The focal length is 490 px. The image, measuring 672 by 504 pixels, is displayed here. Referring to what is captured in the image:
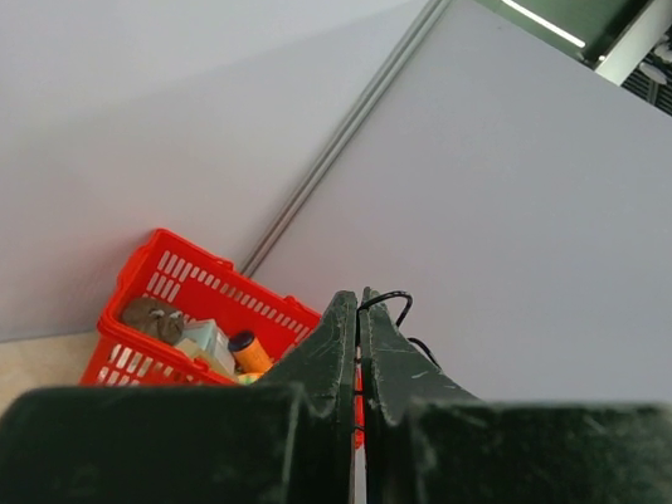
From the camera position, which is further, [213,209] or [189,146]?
[213,209]

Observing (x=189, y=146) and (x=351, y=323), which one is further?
(x=189, y=146)

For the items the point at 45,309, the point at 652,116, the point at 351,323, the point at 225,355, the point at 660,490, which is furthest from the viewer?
the point at 225,355

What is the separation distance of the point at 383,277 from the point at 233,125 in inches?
16.87

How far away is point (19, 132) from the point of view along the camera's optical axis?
0.629 m

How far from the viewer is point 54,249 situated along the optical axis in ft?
2.597

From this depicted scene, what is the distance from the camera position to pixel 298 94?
0.924 metres

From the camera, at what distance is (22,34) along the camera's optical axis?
55.4cm

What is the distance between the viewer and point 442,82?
984mm

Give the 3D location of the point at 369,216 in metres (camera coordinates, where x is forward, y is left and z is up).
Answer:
(1.060, -0.072, 0.077)

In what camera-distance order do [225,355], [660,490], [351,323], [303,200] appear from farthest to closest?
1. [303,200]
2. [225,355]
3. [351,323]
4. [660,490]

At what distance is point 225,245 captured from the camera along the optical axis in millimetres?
1097

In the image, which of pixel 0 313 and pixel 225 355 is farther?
pixel 225 355

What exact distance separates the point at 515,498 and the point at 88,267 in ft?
3.104

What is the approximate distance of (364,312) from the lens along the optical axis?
4.81 inches

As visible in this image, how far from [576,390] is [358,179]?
59.5 centimetres

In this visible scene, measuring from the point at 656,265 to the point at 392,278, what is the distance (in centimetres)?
47.9

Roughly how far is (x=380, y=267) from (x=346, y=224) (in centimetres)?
12.5

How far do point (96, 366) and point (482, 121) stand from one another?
2.585ft

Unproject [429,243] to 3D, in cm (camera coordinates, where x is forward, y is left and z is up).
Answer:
(98.9, -19.0, 1.8)

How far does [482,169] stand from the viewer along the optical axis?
94.1cm

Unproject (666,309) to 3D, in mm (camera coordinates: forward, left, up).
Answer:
(785, -545, -96)

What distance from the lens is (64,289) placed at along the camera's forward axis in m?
0.866
